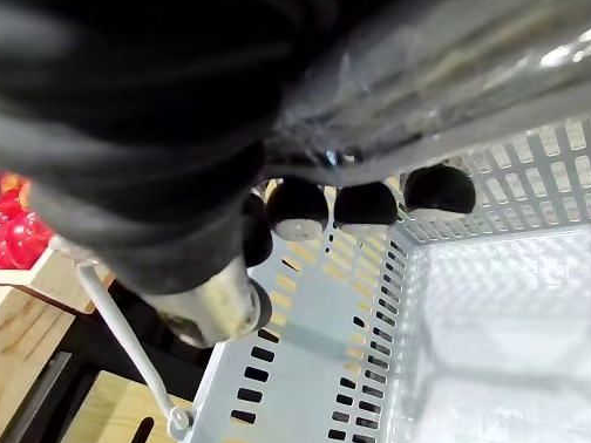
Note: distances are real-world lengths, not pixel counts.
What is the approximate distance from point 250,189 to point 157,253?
21 millimetres

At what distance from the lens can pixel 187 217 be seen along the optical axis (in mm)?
62

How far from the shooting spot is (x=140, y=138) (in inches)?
1.96

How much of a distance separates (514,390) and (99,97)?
1.137ft

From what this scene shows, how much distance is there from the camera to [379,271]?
35.4 centimetres

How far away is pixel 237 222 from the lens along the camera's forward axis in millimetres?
73

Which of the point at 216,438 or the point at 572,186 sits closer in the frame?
the point at 216,438

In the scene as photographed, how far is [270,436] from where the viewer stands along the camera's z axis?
231 millimetres

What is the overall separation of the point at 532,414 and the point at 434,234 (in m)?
0.174

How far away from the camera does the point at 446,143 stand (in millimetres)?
71

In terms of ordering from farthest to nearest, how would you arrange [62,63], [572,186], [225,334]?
[572,186] → [225,334] → [62,63]

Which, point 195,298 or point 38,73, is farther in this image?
point 195,298

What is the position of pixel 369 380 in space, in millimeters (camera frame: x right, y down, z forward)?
(69, 147, 323)

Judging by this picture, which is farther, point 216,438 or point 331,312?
point 331,312

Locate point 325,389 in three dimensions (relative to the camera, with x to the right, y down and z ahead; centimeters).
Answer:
(2.4, 13.5, 28.0)

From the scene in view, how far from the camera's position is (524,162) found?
0.260 metres

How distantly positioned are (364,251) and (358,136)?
11.01 inches

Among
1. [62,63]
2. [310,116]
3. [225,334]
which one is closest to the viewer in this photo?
[62,63]

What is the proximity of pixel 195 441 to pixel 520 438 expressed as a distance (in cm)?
24.2

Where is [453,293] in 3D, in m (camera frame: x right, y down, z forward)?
(0.155, 0.071, 0.346)

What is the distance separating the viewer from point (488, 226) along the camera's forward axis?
336mm

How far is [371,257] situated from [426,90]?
298 mm

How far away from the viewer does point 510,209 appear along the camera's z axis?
1.015 feet
